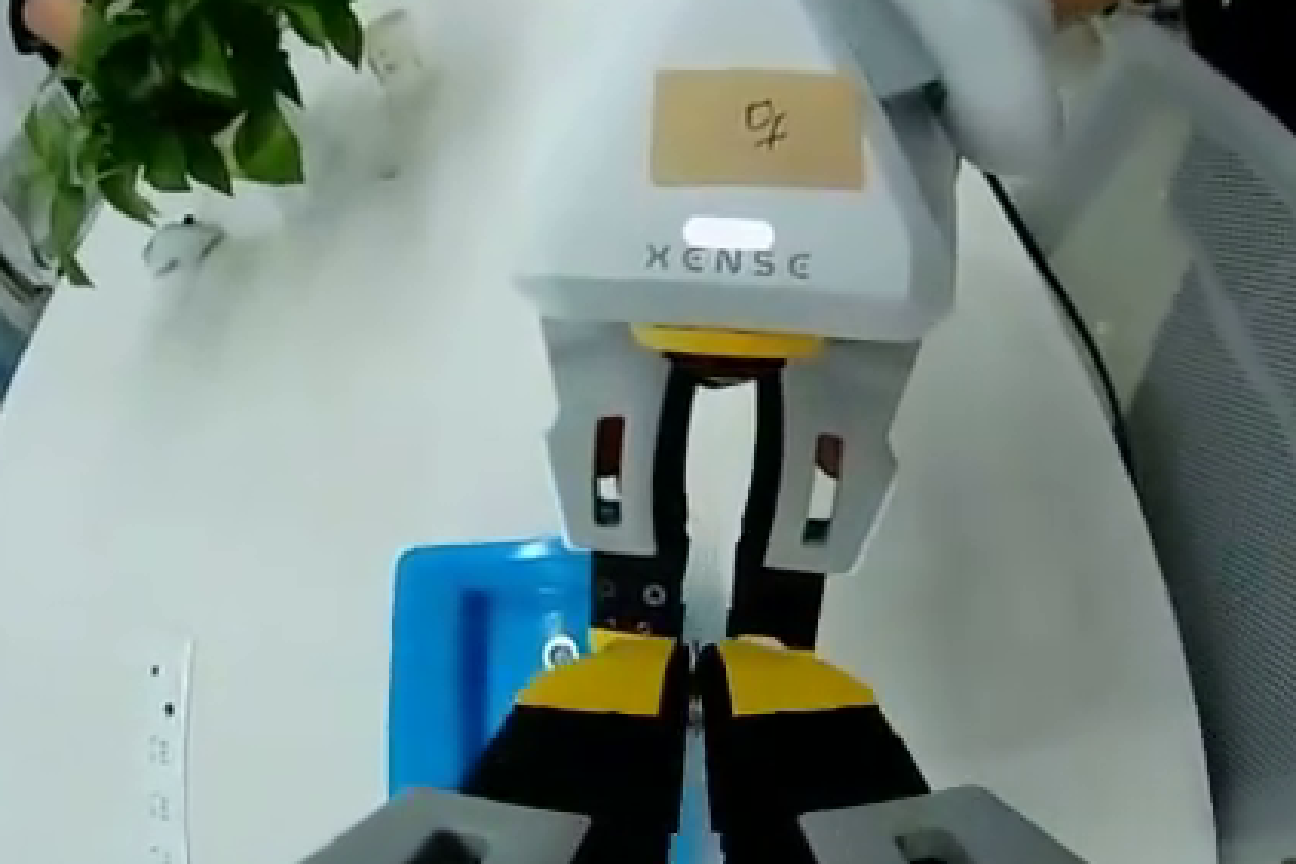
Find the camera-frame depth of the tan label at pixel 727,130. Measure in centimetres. Estimated at 7.6 centimetres.
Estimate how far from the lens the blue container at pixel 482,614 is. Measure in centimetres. The blue container at pixel 482,614 sits about 29.4 centimetres away.
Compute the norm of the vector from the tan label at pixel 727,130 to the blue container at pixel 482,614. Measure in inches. About 11.5 inches.
